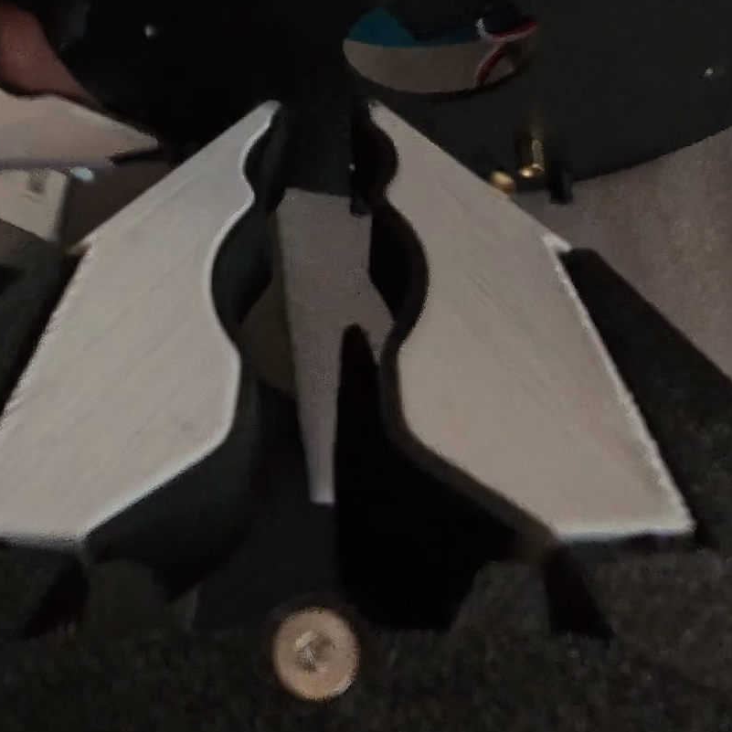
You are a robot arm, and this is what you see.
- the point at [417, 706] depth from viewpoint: 6 cm
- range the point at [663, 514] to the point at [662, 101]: 12 cm
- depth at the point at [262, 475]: 28 cm
